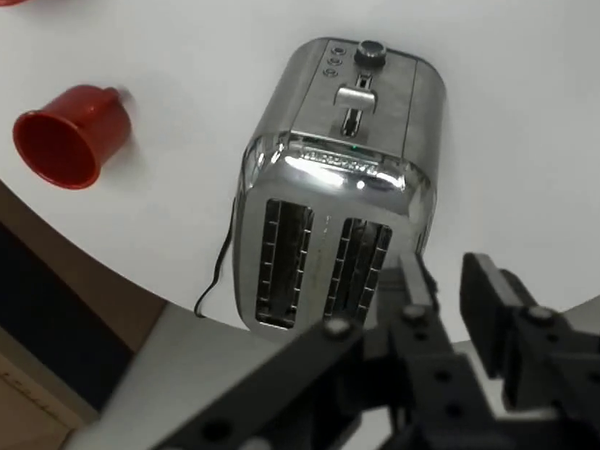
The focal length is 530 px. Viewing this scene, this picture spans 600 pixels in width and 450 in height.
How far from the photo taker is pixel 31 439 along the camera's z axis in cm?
106.3

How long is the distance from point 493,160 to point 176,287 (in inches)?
18.65

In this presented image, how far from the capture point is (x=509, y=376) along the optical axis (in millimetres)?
133

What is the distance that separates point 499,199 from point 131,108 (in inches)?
16.15

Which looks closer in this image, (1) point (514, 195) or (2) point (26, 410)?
(1) point (514, 195)

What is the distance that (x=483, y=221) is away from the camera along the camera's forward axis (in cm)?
56.9

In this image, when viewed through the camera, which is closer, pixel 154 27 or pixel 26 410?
pixel 154 27

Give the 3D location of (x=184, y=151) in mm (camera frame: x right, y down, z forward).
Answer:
(-130, -83, 619)

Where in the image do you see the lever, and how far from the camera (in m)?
(355, 99), 0.392 m

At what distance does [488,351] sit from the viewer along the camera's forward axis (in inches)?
5.77

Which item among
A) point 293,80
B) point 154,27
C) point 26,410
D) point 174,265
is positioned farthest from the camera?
point 26,410

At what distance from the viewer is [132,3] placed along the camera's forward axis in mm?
525

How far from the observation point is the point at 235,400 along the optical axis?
97 mm

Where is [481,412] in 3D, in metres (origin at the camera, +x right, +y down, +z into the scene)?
(0.030, 0.031, 0.086)

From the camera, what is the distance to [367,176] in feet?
1.145

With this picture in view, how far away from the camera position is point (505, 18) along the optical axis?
44.0 cm

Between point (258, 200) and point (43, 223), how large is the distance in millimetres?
908

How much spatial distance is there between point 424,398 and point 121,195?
65.2cm
